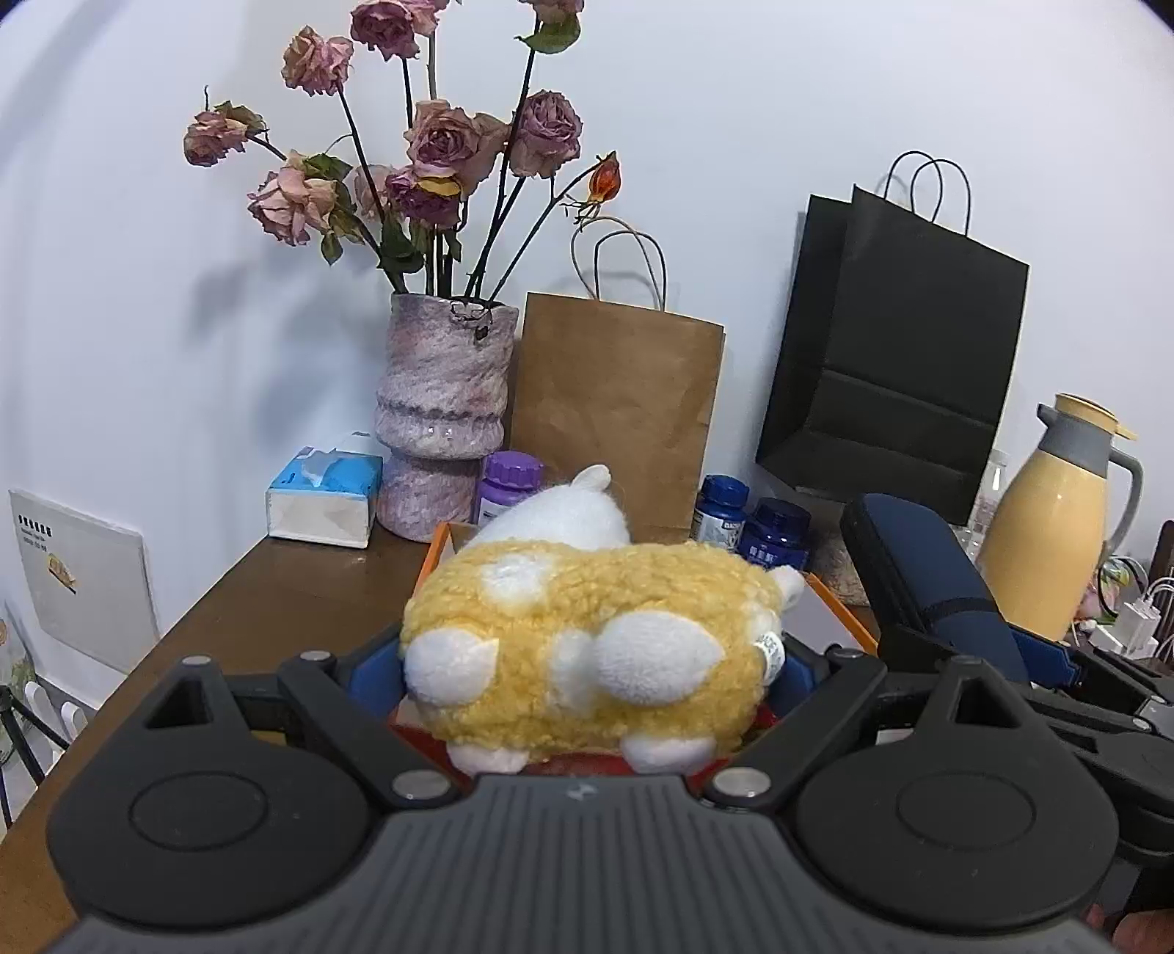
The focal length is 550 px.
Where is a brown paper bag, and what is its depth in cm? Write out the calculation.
Location: (617, 385)
Edge pixels: (514, 401), (706, 437)
Size in the image = sqrt((706 - 514)^2 + (437 - 401)^2) = 195 px
True size ≈ 19.9 cm
Distance = focal length * true size / size in the image = 550 * 19.9 / 195 = 56.1 cm
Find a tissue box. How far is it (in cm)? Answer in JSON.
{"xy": [320, 498], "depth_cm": 46.0}
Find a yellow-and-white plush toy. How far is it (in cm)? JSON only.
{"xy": [556, 637], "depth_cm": 10.5}
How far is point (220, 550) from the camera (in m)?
0.649
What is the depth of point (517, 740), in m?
0.103
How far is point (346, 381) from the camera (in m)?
0.584
